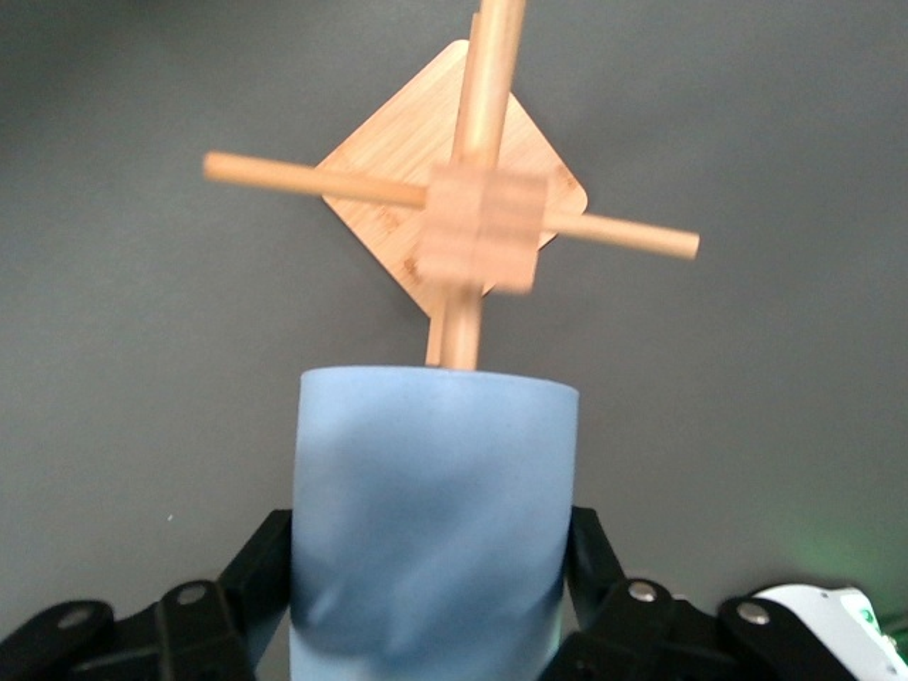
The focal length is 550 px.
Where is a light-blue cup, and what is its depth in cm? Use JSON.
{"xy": [432, 511], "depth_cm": 11.7}
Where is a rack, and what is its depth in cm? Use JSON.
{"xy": [456, 185], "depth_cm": 11.2}
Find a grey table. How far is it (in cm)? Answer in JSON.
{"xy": [141, 396], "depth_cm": 48.3}
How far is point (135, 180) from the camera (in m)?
0.435
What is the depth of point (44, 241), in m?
0.445
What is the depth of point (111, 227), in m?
0.444
